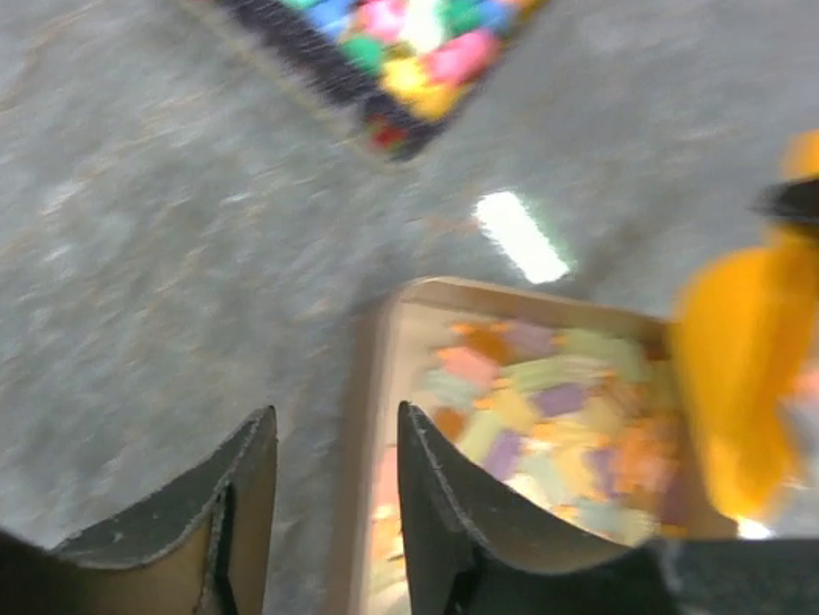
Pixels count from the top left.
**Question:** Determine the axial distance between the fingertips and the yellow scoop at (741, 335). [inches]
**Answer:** 3.2 inches ahead.

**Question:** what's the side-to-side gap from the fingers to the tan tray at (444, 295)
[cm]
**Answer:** For the tan tray at (444, 295): 4.9 centimetres right.

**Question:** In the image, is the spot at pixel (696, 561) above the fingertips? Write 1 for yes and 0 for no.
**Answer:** 0.

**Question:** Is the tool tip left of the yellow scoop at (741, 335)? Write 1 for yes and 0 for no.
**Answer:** 1

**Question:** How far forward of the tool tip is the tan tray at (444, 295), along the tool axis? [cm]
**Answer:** Something like 12.0 centimetres.

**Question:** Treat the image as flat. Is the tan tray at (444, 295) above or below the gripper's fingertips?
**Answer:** In the image, the tan tray at (444, 295) is above the gripper's fingertips.

